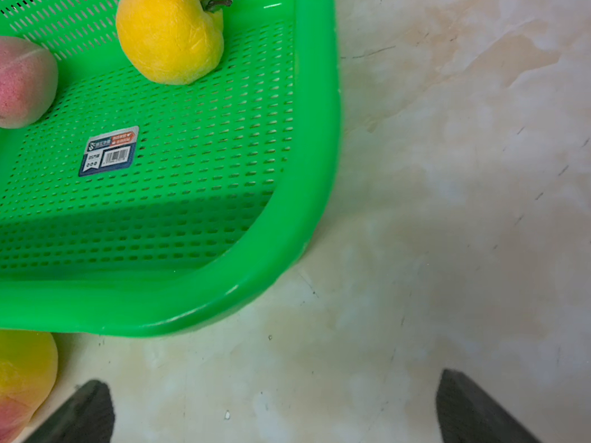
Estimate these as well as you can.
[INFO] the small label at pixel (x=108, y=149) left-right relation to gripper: left
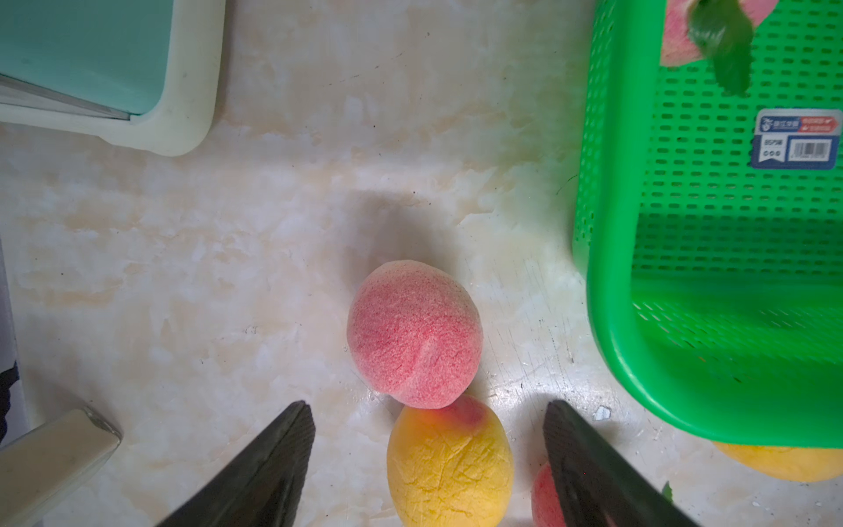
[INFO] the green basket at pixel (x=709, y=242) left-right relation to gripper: right
